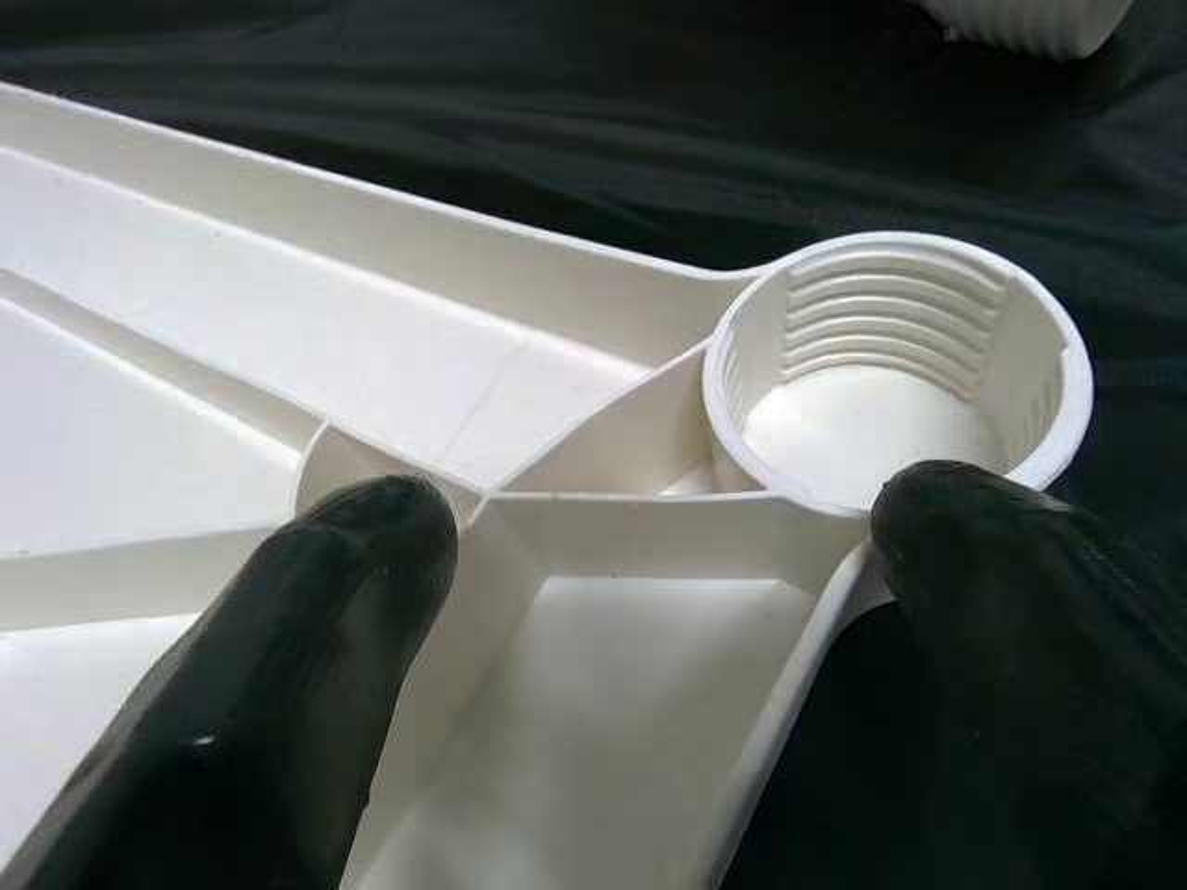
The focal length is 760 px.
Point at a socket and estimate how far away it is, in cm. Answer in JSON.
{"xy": [891, 399], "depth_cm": 13.8}
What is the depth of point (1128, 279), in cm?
14.8
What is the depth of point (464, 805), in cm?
12.4
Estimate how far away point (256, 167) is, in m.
0.22
